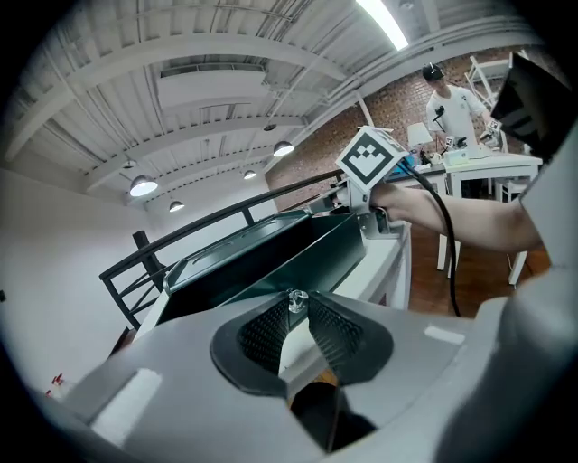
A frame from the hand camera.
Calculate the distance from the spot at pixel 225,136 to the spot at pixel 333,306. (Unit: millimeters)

3987

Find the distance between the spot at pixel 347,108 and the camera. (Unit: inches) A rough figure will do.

96

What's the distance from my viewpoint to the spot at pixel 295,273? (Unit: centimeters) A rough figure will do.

12

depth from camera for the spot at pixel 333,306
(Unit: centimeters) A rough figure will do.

8

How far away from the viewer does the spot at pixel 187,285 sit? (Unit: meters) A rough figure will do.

0.14

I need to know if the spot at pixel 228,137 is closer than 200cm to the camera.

nope

